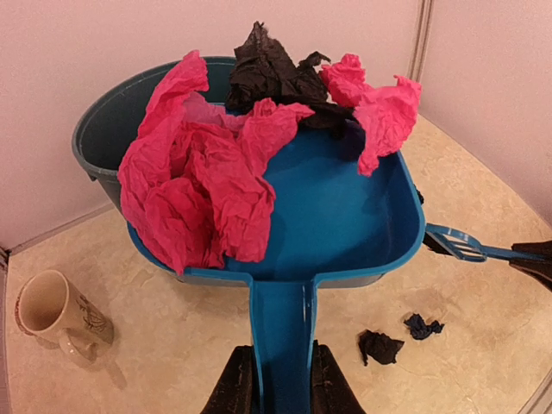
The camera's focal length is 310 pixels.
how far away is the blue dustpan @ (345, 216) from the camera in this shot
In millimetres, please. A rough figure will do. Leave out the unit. 134
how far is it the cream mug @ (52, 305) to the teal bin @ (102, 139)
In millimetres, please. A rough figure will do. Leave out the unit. 254
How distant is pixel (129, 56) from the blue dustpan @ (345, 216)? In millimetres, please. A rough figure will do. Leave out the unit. 482
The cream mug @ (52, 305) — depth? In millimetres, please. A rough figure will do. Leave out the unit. 346
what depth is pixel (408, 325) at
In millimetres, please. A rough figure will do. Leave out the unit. 388
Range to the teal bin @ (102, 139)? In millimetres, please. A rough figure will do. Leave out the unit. 336
